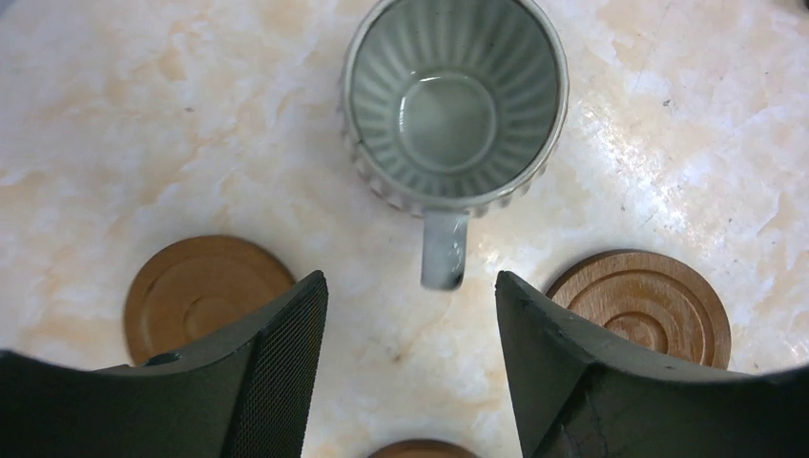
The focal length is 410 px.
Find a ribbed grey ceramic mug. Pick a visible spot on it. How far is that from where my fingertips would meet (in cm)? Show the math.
Where the fingertips would meet: at (411, 282), depth ≈ 14.9 cm
Ribbed grey ceramic mug: at (453, 104), depth ≈ 22.3 cm
Forward = object depth - fingertip depth = 22.3 - 14.9 = 7.4 cm
Right of the fingertips ≈ 2.3 cm
Down from the fingertips ≈ -8.7 cm
Straight-line distance = √(forward² + right² + down²) = √(7.4² + 2.3² + (-8.7)²) = 11.7 cm
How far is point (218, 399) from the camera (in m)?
0.065
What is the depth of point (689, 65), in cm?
23.0
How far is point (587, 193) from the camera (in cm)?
23.8
